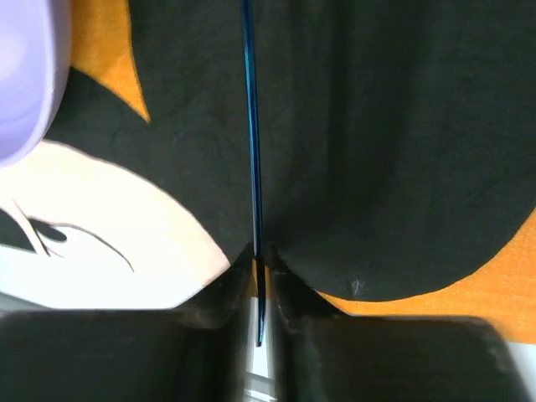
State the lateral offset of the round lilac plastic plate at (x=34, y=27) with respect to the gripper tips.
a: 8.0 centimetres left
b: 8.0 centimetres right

a

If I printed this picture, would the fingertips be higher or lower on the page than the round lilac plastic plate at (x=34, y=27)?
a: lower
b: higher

a

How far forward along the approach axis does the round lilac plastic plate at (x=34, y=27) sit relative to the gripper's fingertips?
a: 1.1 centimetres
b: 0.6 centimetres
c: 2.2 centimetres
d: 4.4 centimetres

d

